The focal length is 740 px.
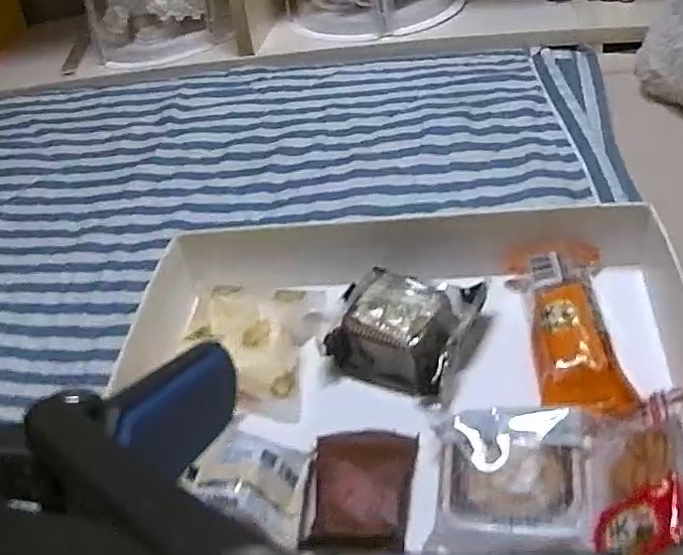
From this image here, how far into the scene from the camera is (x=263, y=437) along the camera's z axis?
424mm

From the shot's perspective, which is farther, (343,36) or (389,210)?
(343,36)

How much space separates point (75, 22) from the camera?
97.7 cm

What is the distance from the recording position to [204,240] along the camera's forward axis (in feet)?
1.658

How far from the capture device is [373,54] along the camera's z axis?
732 millimetres

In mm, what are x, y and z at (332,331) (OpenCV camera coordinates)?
(-6, 32, 442)

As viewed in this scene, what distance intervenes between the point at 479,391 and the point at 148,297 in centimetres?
21.4

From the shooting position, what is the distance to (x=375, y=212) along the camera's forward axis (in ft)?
1.811

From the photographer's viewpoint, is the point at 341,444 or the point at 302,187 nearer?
the point at 341,444

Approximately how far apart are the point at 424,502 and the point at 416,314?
0.111 m

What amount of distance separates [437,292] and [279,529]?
0.168m

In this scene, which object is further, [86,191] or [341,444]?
[86,191]

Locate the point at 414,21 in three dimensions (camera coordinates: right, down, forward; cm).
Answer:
(7.3, -27.2, 75.0)

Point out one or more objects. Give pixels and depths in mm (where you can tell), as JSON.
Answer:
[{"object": "tray", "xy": [420, 228], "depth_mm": 480}, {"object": "clear wrapper", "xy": [402, 324]}]

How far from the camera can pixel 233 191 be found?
1.968ft

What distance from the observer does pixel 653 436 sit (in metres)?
0.337

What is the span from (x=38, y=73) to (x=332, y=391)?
0.623 metres

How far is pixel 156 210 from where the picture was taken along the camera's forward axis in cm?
59.8
